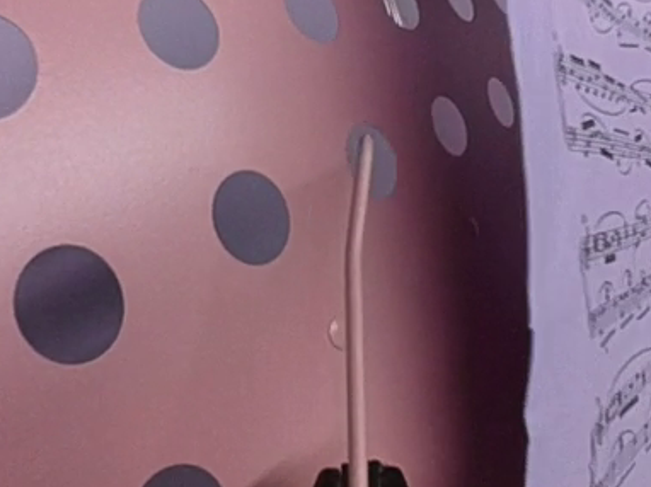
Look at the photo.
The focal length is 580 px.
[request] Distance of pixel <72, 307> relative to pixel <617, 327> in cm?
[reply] 15.2 centimetres
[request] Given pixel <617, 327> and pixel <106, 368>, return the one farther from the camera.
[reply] pixel <617, 327>
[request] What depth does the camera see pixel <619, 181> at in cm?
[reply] 18.3 centimetres
